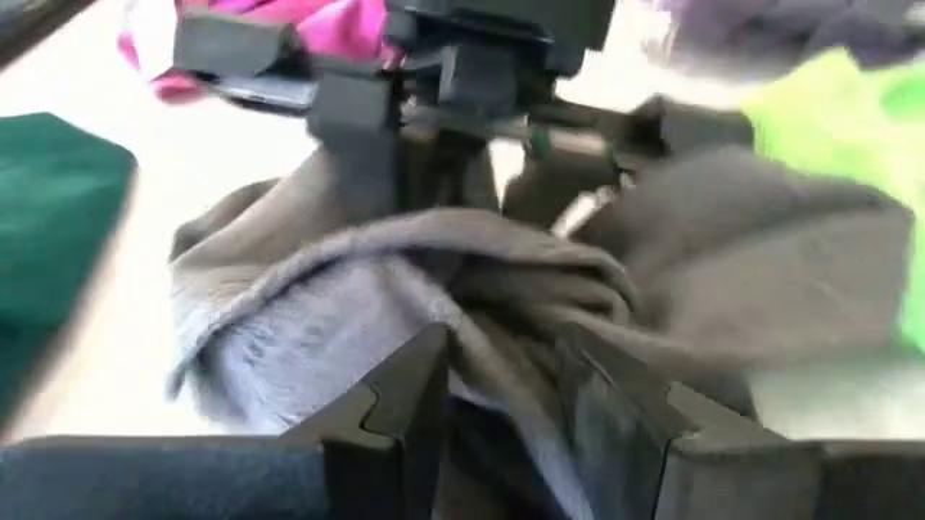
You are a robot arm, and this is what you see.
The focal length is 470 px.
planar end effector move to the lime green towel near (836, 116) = 0.127 m right; 0.048 m up.
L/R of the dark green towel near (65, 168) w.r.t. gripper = Left.
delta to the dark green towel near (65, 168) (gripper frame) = 0.201 m left; 0.023 m up; 0.126 m forward.
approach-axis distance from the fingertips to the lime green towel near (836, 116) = 0.085 m.
